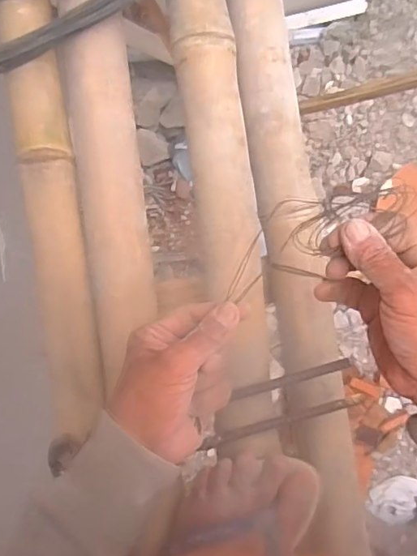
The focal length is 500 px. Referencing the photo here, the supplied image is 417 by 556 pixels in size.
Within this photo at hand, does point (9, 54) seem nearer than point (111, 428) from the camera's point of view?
No

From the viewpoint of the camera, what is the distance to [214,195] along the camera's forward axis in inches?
18.94

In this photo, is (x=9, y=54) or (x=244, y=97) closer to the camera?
(x=9, y=54)

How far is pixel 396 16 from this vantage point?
217.8 centimetres

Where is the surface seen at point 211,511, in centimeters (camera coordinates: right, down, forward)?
(0.2, 21.6, 45.9)

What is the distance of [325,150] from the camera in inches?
90.46

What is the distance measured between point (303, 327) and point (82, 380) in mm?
228

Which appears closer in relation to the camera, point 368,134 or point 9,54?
point 9,54

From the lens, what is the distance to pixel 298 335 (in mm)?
518

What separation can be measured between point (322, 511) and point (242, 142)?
373 millimetres

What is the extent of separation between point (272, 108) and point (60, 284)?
0.27 metres

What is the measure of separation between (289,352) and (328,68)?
206.5 centimetres

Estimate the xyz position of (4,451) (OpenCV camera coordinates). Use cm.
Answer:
(-40.8, 34.6, 98.7)

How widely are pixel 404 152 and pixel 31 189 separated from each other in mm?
2144

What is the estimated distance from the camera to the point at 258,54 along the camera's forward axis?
0.49 metres

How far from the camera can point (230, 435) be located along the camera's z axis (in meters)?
0.49

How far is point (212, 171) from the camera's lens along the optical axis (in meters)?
0.48

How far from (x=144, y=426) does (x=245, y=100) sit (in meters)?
0.34

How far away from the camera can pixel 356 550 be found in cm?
50.2

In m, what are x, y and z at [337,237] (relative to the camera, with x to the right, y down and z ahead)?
(0.089, -0.028, 0.348)

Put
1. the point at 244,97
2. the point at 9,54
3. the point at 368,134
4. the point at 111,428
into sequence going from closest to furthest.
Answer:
the point at 111,428, the point at 9,54, the point at 244,97, the point at 368,134

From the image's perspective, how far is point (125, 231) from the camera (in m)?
0.48

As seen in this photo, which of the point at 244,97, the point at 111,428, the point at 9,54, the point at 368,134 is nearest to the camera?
the point at 111,428
